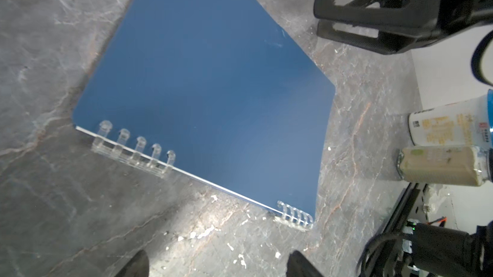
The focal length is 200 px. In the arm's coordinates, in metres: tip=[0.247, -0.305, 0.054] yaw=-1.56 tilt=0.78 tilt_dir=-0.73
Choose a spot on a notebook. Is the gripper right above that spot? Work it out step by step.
Notebook: pixel (204, 86)
Going straight down, the gripper lands at: (181, 230)
Gap right in the picture: about 0.016 m
Gap up in the picture: about 0.093 m
Picture right, in the arm's axes = (cos(yaw), sin(yaw)) = (cos(-1.56), sin(-1.56)) = (0.011, -1.000)
Picture up, in the arm's axes = (-sin(yaw), cos(yaw)) = (1.000, 0.011)
Move = gap right * picture right + gap up * picture up = 0.016 * (0.011, -1.000) + 0.093 * (1.000, 0.011) = (0.093, -0.015) m
New position = tip + move = (0.247, -0.305) + (0.093, -0.015) = (0.340, -0.320) m
Length of the move = sqrt(0.093^2 + (-0.015)^2) = 0.094 m
Lined up (within 0.02 m)? 0.094 >= 0.02, so no
